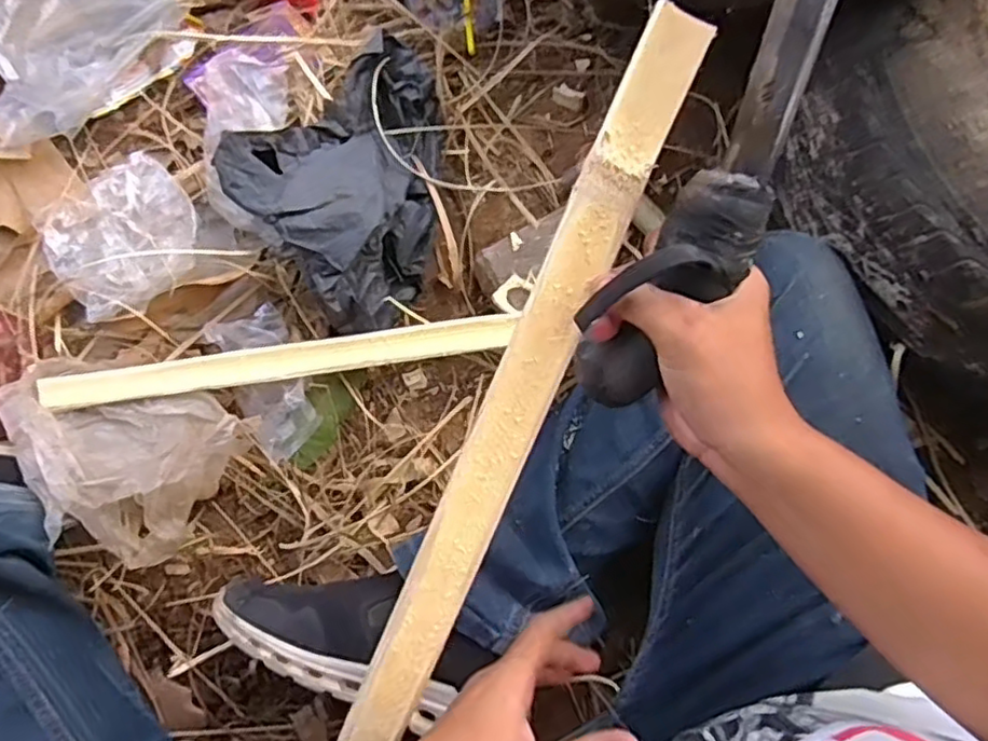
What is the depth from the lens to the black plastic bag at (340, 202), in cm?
62.2
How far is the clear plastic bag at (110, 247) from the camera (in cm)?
63.6
